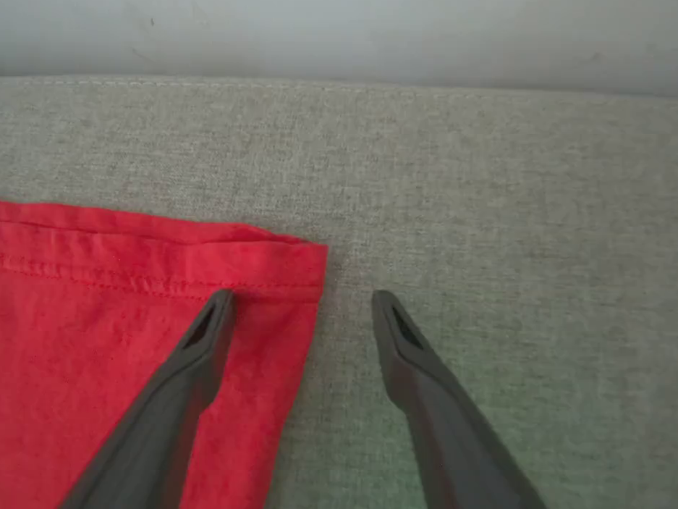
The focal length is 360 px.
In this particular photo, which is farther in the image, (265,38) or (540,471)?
(265,38)

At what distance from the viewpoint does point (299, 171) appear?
0.15 m

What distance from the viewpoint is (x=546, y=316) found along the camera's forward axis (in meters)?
0.13

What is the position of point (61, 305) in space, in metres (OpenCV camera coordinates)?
(-0.105, 0.020, 0.123)

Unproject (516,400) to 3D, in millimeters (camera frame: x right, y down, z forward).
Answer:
(59, 49, 125)

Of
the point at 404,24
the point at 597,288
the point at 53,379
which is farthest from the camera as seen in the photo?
the point at 404,24

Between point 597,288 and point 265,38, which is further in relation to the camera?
point 265,38

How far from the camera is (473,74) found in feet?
0.81

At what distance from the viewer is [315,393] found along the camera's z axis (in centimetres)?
12.1

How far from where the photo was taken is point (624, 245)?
0.14 m

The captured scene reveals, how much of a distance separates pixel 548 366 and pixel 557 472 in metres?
0.03

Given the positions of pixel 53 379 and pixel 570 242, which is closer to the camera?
pixel 53 379

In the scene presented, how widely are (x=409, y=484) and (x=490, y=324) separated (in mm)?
60

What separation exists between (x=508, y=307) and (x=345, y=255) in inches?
2.40

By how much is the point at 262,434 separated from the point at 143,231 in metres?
0.09

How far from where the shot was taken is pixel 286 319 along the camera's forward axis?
0.12 m

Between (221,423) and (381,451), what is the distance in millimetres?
53

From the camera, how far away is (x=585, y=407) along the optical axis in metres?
0.12

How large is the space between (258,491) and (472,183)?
13.4 cm

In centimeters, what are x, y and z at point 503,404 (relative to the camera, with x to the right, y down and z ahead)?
(5.4, 5.0, 12.4)

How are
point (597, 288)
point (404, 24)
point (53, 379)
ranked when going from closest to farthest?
point (53, 379)
point (597, 288)
point (404, 24)

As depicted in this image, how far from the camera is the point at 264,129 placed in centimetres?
15.9

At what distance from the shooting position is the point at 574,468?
0.12m
